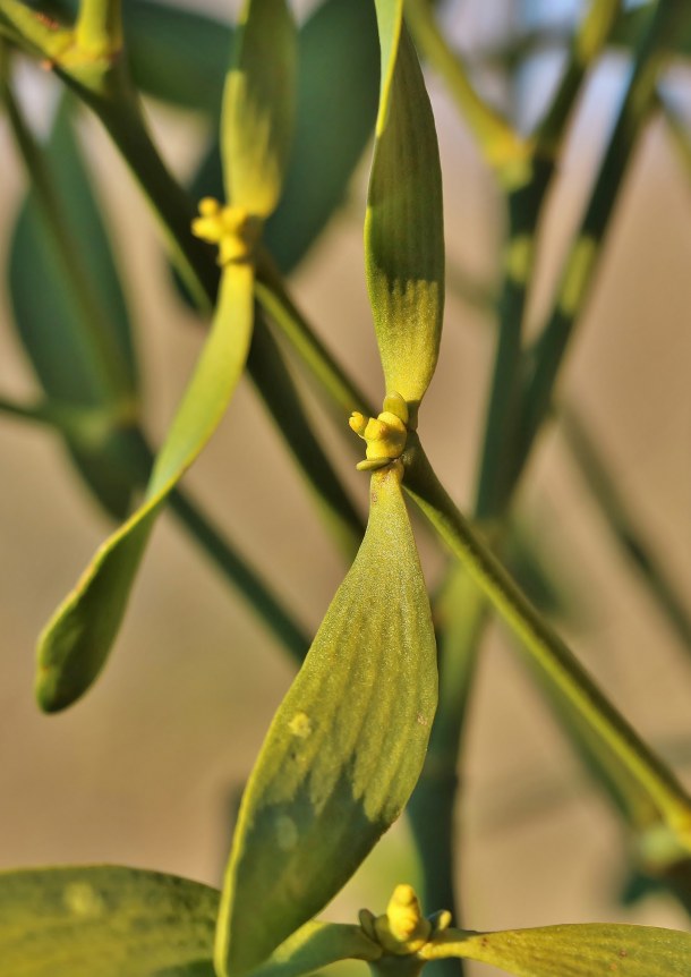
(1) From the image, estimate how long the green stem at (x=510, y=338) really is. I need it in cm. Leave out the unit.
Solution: 4.2
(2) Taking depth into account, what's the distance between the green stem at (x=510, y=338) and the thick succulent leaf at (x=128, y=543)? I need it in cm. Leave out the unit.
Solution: 6.5
